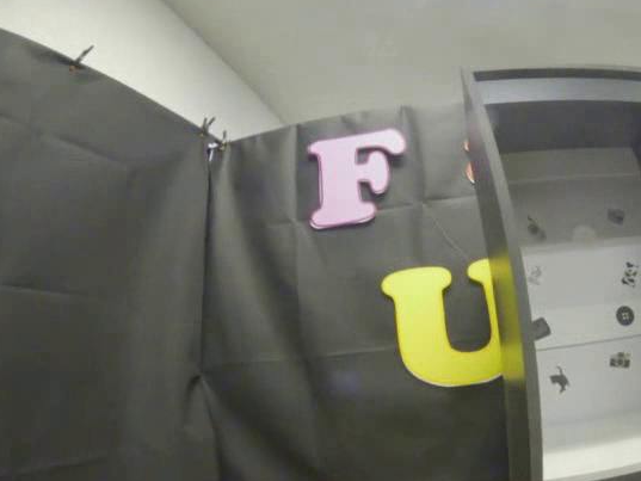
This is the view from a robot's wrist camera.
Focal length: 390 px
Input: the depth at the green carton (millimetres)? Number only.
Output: Not in frame
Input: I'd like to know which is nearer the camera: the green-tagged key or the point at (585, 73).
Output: No green-tagged key in view
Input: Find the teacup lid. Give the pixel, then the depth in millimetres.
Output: Can't see any teacup lid
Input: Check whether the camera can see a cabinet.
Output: Yes
